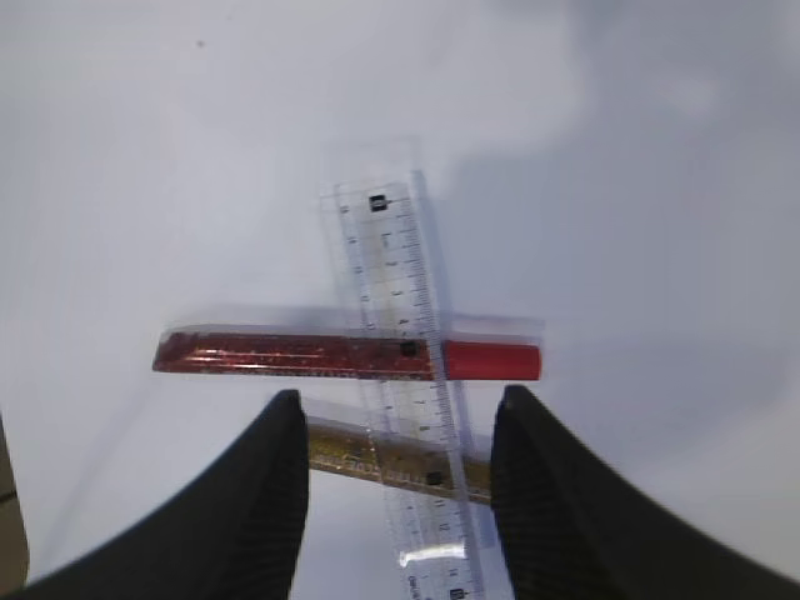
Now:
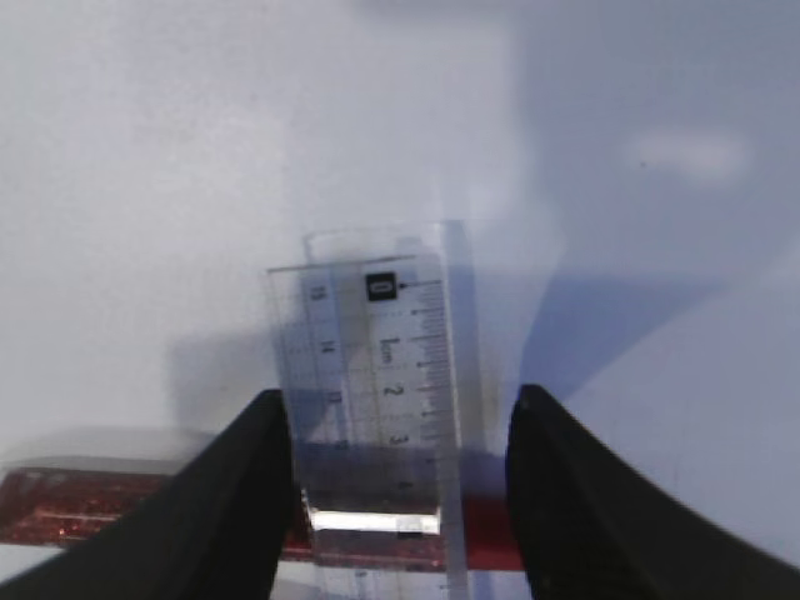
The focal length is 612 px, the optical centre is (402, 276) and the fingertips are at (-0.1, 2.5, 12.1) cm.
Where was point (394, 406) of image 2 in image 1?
[392, 272]
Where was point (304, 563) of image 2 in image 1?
[350, 377]
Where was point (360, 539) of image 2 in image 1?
[383, 358]
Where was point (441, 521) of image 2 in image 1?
[431, 357]
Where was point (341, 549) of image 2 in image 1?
[372, 365]
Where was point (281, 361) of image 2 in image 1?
[329, 251]
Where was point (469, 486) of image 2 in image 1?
[444, 333]
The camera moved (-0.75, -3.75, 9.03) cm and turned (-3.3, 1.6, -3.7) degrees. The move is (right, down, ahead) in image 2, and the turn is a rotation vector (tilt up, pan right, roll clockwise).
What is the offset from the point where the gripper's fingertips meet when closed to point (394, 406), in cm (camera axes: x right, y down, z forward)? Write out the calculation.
Match in image 1: (392, 272)
Lens distortion: small
Without the rotation = (392, 272) rotated by (3.3, -1.6, 3.7) degrees = (376, 236)
Shift in y = 236 - 406 = -170 px
Pixels from centre = 236 - 276 = -40 px
Depth = (focal length · move down - pixels from centre · move ahead) / shift = (612 · (-3.75) - (-40) · 9.03) / (-170) = (-2295 - (-361.2)) / (-170) = -1933.8 / (-170) = 11.4 cm
Right of the camera = (x - centre x) · depth / focal length = (394 - 402) · 11.4 / 612 = -0.1 cm
Down from the camera = (y - centre y) · depth / focal length = (406 - 276) · 11.4 / 612 = 2.4 cm
Offset = (right, down, depth) - fingertips = (-0.1, 2.4, 11.4) - (-0.1, 2.5, 12.1) = (0.0, -0.1, -0.7) cm
Would the fingertips close on that exact spot? yes
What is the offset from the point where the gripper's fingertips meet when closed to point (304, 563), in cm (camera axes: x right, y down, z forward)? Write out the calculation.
Match in image 1: (350, 377)
Lens distortion: small
Without the rotation = (350, 377) rotated by (3.3, -1.6, 3.7) degrees = (328, 337)
Shift in y = 337 - 563 = -226 px
Pixels from centre = 337 - 276 = 61 px
Depth = (focal length · move down - pixels from centre · move ahead) / shift = (612 · (-3.75) - 61 · 9.03) / (-226) = (-2295 - 550.83) / (-226) = -2845.83 / (-226) = 12.6 cm
Right of the camera = (x - centre x) · depth / focal length = (304 - 402) · 12.6 / 612 = -2.0 cm
Down from the camera = (y - centre y) · depth / focal length = (563 - 276) · 12.6 / 612 = 5.9 cm
Offset = (right, down, depth) - fingertips = (-2.0, 5.9, 12.6) - (-0.1, 2.5, 12.1) = (-1.9, 3.4, 0.5) cm
Would the fingertips close on that exact spot? no
